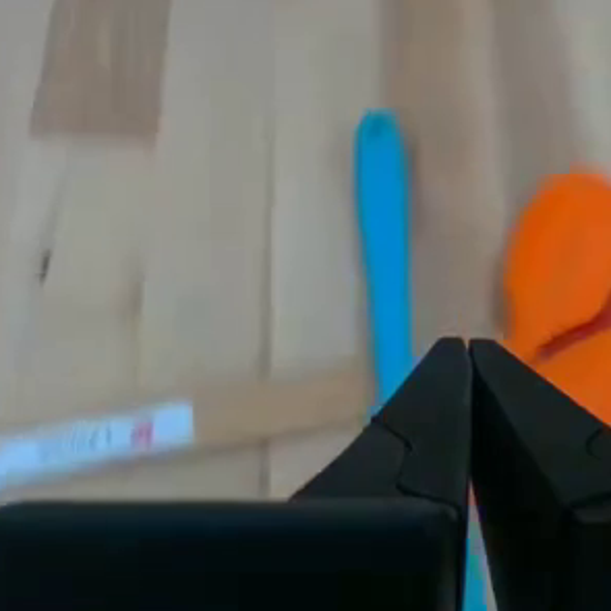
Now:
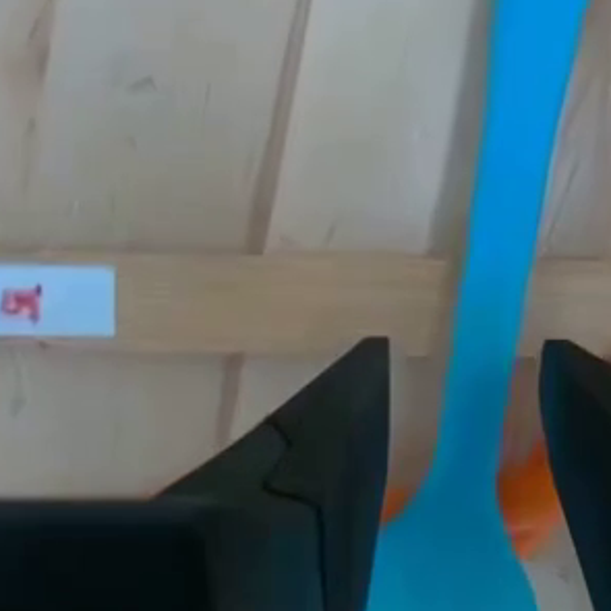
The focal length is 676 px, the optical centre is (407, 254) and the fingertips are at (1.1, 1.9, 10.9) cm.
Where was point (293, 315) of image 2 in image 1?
[294, 404]
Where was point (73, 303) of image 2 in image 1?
[169, 425]
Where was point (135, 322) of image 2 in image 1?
[205, 427]
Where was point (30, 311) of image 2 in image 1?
[146, 435]
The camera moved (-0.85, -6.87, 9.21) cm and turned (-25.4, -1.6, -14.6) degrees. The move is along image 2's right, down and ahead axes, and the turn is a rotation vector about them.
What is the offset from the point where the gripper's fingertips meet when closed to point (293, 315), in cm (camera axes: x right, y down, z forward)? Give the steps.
Match in image 1: (294, 404)
Lens distortion: small
Corrected for the turn = (294, 404) rotated by (25.4, 1.6, 14.6) degrees = (317, 71)
Shift in y = 71 - 315 = -244 px
Pixels from centre = 71 - 254 = -183 px
Depth = (focal length * move down - pixels from centre * move ahead) / shift = (676 * (-6.87) - (-183) * 9.21) / (-244) = (-4644.12 - (-1685.43)) / (-244) = -2958.69 / (-244) = 12.1 cm
Right of the camera = (x - centre x) * depth / focal length = (293 - 407) * 12.1 / 676 = -2.0 cm
Down from the camera = (y - centre y) * depth / focal length = (315 - 254) * 12.1 / 676 = 1.1 cm
From the fingertips = (right, down, depth) - fingertips = (-2.0, 1.1, 12.1) - (1.1, 1.9, 10.9) = (-3.1, -0.8, 1.2) cm
Would the fingertips close on that exact spot? maybe
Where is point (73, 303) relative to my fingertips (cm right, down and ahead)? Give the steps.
Match in image 1: (169, 425)
Lens distortion: small
Corrected for the turn = (169, 425) rotated by (25.4, 1.6, 14.6) degrees = (192, 60)
Shift in y = 60 - 303 = -243 px
Pixels from centre = 60 - 254 = -194 px
Depth = (focal length * move down - pixels from centre * move ahead) / shift = (676 * (-6.87) - (-194) * 9.21) / (-243) = (-4644.12 - (-1786.74)) / (-243) = -2857.38 / (-243) = 11.8 cm
Right of the camera = (x - centre x) * depth / focal length = (73 - 407) * 11.8 / 676 = -5.8 cm
Down from the camera = (y - centre y) * depth / focal length = (303 - 254) * 11.8 / 676 = 0.9 cm
From the fingertips = (right, down, depth) - fingertips = (-5.8, 0.9, 11.8) - (1.1, 1.9, 10.9) = (-6.9, -1.0, 0.9) cm
Would the fingertips close on that exact spot? no
